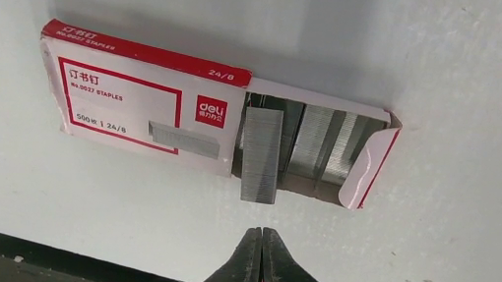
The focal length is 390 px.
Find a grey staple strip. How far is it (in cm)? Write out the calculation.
Pixel: (264, 122)
Edges: (243, 154), (279, 157)
Size in the image = √((279 − 243)² + (157 − 154)²) = 36 px
True size ≈ 1.3 cm
Depth = focal length × true size ÷ size in the image = 390 × 1.3 ÷ 36 = 14.1 cm
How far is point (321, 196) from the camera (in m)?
0.15
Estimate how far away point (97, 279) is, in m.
0.23
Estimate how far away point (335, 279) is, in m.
0.19
